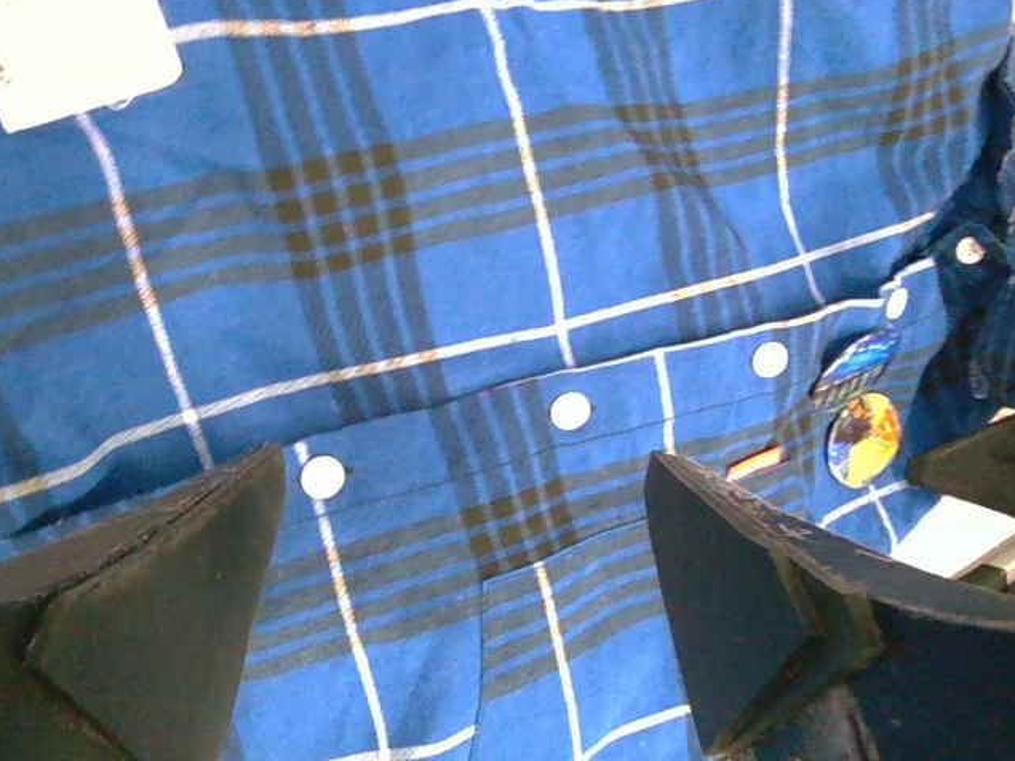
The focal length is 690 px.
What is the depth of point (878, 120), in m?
0.273
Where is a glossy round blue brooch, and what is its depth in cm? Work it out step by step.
Location: (855, 365)
Endpoints: (814, 410), (894, 329)
Apparent span = sqrt((894 - 814)^2 + (410 - 329)^2) = 114 px
Actual span: about 4.8 cm
Depth = focal length * actual span / apparent span = 690 * 4.8 / 114 = 29.1 cm
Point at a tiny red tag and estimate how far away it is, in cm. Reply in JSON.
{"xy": [756, 462], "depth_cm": 25.8}
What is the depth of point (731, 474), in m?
0.253
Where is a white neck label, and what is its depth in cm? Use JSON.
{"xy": [56, 50], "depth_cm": 17.8}
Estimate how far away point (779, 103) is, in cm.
26.1
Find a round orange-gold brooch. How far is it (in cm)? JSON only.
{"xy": [863, 438], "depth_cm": 30.5}
